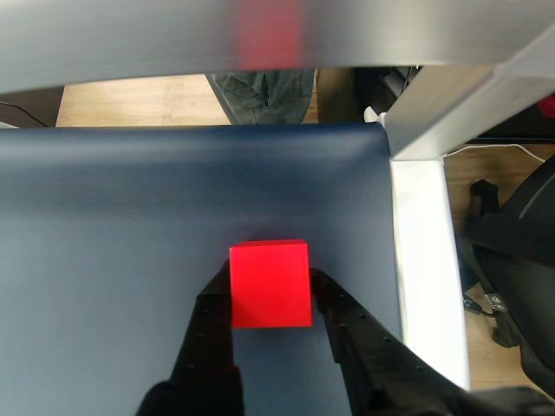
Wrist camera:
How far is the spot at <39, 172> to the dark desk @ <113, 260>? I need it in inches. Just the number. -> 2.7
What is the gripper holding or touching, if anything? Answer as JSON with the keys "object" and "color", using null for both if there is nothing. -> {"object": "cube", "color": "red"}
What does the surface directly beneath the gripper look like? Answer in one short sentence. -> It is a smooth, dark blue surface.
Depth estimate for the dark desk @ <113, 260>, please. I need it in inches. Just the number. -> 7.0
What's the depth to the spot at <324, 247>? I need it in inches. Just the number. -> 6.9
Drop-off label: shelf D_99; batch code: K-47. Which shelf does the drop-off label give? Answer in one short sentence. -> The drop-off label gives shelf D_99.
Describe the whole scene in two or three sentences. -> Two black gripper fingers are at a bright red cube above a smooth dark blue surface. A pale metallic bar crosses the top of the view, and a white bar runs along the right side. Beyond them are a light wood-look floor, part of someone's dark trousers and some black items.
